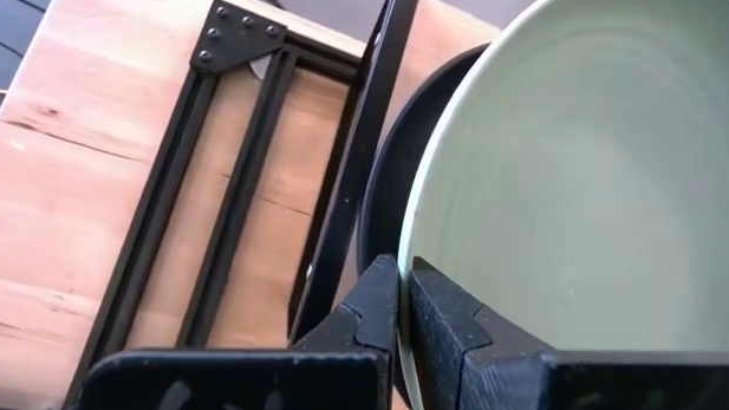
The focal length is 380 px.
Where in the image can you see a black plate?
[385,194]

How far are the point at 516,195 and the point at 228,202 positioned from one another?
0.238 m

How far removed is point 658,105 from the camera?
14.2 centimetres

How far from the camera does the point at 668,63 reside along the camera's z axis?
0.448 feet

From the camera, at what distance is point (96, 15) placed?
30.3 centimetres

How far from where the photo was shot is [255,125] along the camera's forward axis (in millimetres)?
315

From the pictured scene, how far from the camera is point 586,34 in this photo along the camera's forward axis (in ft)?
0.398

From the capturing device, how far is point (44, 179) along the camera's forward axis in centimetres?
28.2

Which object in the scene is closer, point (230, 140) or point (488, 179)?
point (488, 179)

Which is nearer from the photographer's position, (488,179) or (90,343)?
(488,179)

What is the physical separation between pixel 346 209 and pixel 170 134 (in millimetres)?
211

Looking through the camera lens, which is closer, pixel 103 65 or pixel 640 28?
pixel 640 28

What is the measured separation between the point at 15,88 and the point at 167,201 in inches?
5.35

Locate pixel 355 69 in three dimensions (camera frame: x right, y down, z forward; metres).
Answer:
(-0.008, -0.120, 0.339)

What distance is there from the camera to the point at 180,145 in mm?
300

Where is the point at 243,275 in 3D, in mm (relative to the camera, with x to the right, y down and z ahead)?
(-97, 57, 308)

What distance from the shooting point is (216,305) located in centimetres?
29.7

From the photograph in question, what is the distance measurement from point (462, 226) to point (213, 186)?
24.5cm
